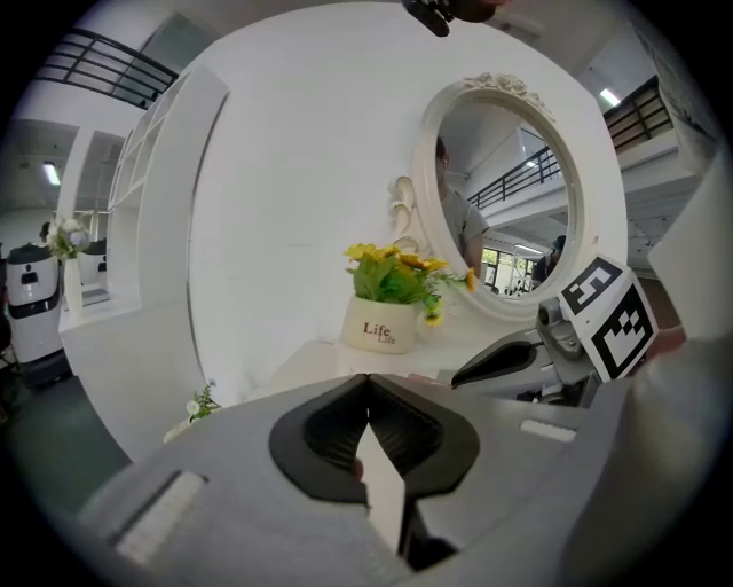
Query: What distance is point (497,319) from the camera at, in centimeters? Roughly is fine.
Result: Maybe 35 cm.
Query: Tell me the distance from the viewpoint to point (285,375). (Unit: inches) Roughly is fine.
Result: Point (285,375) sits about 12 in away.
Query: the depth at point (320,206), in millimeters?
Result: I'd estimate 420 mm.
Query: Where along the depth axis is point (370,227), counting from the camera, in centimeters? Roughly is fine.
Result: Estimated at 39 cm.
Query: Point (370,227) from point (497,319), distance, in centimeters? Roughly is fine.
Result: Around 37 cm.
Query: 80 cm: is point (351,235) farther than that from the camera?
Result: No.
